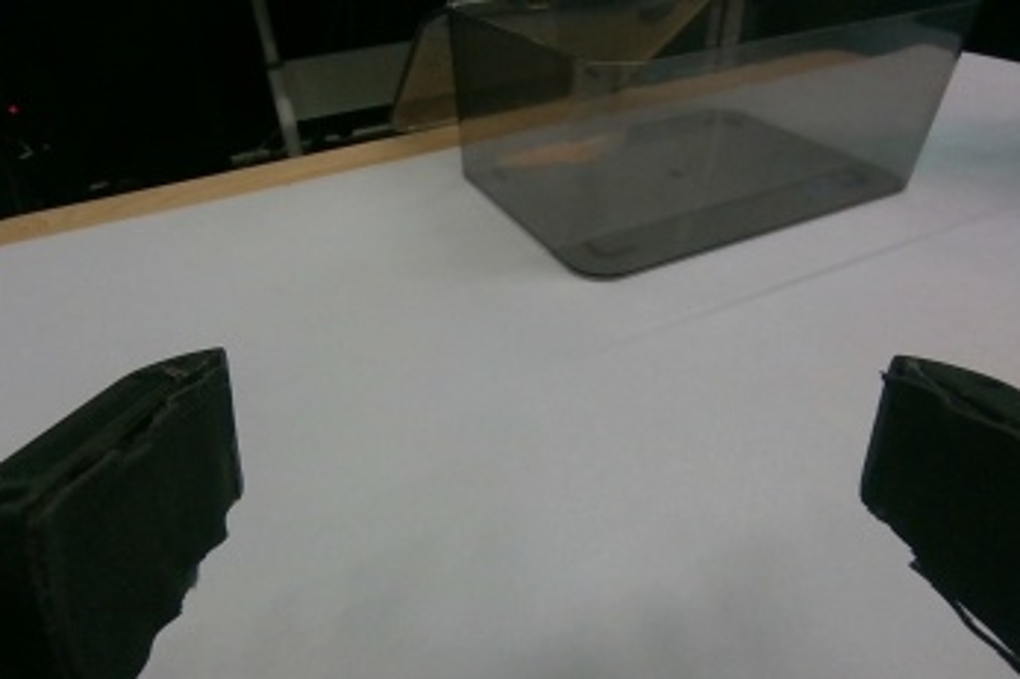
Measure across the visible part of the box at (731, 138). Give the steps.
Real size: about 25.3 cm
Edge pixels: (462, 138), (924, 138)
Apparent size = 924 - 462 = 462 px
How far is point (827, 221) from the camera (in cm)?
34.2
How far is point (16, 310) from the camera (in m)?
0.31
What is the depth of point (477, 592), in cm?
18.3
